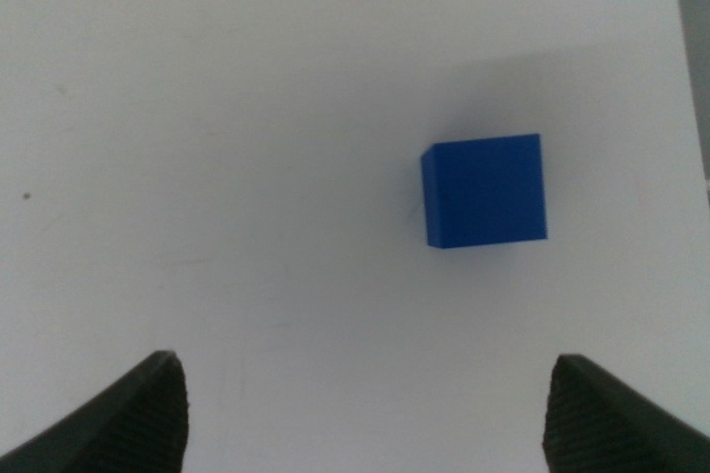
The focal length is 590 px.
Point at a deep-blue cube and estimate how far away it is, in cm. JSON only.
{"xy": [481, 172], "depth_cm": 26.9}
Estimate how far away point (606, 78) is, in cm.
31.4
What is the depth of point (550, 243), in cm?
31.8
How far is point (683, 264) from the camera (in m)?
0.32
